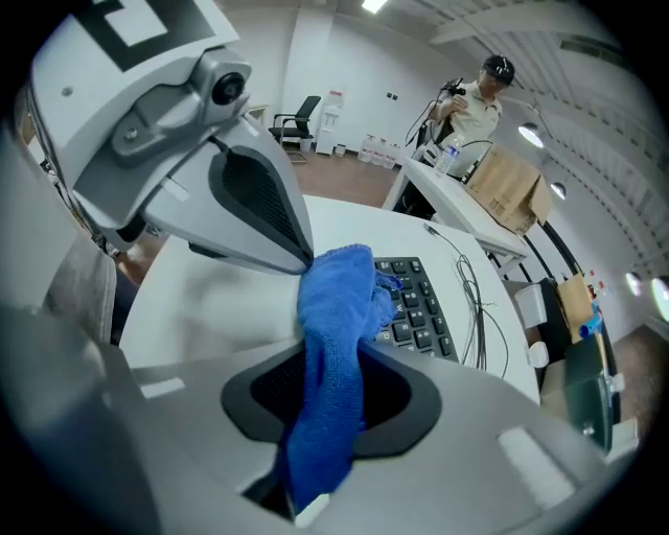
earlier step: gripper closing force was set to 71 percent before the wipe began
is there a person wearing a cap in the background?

yes, there is

Give an estimate of the distance between the cloth located at column 336, row 297 and the point at column 365, row 134. [centimeters] Just the number.

348

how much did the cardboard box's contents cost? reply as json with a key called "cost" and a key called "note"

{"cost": null, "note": "can't tell from the photo"}

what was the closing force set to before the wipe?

71 percent

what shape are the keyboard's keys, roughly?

roughly square

